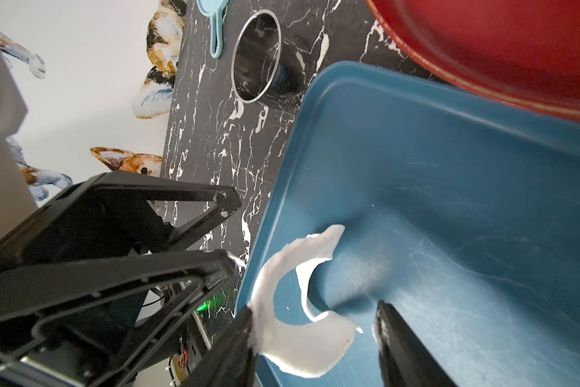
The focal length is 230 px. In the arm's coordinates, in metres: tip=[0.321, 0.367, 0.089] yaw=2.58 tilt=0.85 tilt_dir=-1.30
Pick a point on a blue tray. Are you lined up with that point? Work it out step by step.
Blue tray: at (493, 206)
Going straight down, the gripper lands at: (389, 274)
Offset right in the picture ≈ 0.055 m
Offset up in the picture ≈ 0.042 m
Picture right, in the arm's axes = (cos(yaw), sin(yaw)) = (cos(2.58), sin(2.58)) = (-0.846, 0.533)
Picture up, in the arm's axes = (-sin(yaw), cos(yaw)) = (-0.533, -0.846)
Move = offset right × picture right + offset up × picture up = 0.055 × (-0.846, 0.533) + 0.042 × (-0.533, -0.846) = (-0.069, -0.006) m
Goal = tip + move = (0.321, 0.367) + (-0.069, -0.006) = (0.252, 0.361) m
Distance to move = √((-0.069)² + (-0.006)²) = 0.069 m
Lined up (within 0.02 m)? 0.069 ≥ 0.02, so no
